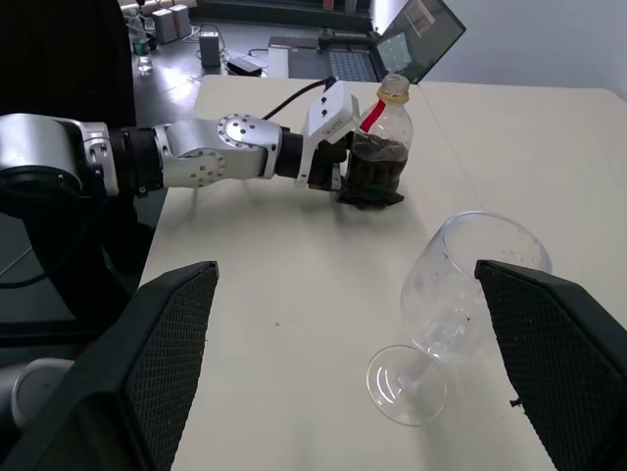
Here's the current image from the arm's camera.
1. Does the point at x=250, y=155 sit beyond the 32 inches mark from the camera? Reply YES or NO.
NO.
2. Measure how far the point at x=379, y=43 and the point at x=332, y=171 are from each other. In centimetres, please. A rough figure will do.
74 centimetres.
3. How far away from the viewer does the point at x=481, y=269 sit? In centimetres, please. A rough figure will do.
10 centimetres.
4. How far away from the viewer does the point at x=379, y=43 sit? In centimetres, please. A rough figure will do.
100 centimetres.
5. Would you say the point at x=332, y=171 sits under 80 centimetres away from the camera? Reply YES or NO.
YES.
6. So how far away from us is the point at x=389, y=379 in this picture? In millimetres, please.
329 millimetres.
